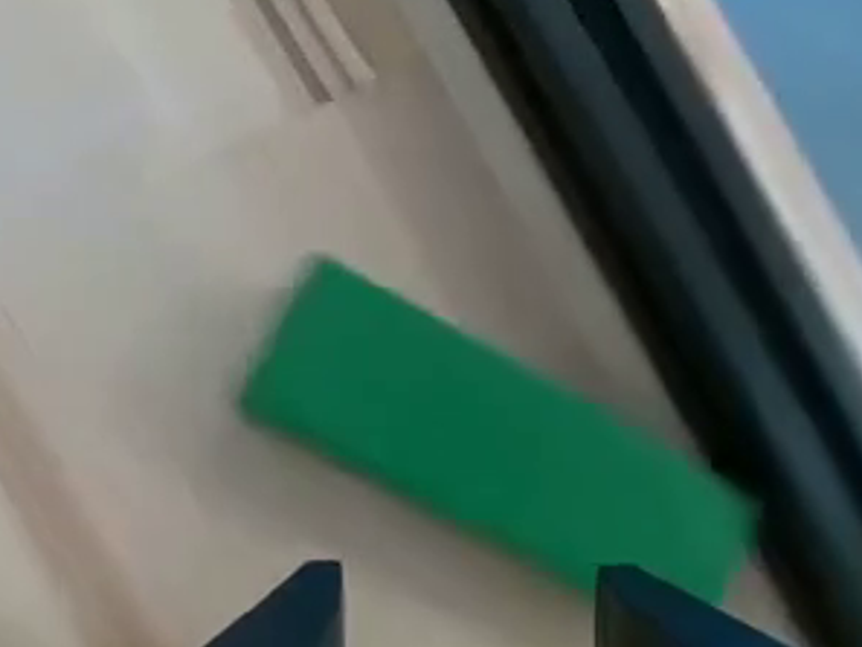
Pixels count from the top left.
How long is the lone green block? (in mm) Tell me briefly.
Probably 74 millimeters.
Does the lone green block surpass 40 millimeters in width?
No
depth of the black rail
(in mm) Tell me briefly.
Looks like 144 millimeters.
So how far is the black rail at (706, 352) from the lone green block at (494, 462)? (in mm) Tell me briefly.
Around 40 millimeters, point to point.
